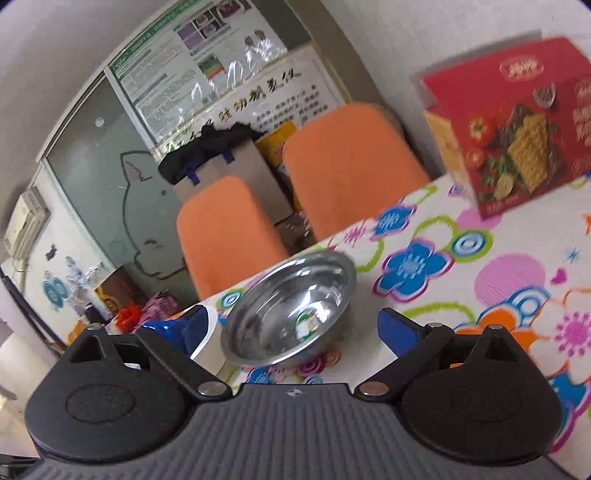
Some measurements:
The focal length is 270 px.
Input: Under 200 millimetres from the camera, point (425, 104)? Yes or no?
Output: no
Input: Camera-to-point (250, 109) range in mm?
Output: 1152
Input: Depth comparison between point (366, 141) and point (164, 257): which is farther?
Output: point (164, 257)
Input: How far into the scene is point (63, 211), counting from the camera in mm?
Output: 1446
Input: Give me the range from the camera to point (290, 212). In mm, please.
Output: 1130
